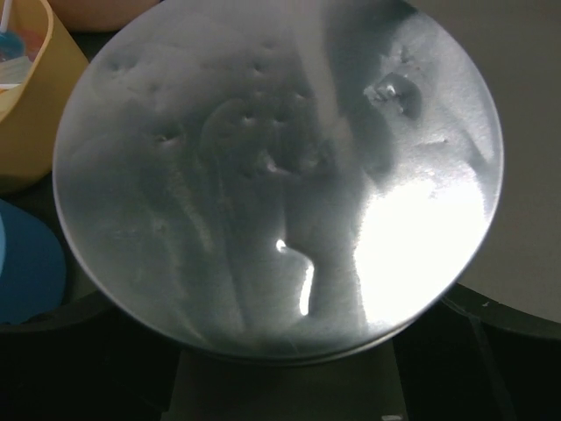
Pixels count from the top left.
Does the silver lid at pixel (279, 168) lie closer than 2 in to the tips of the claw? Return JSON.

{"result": false}

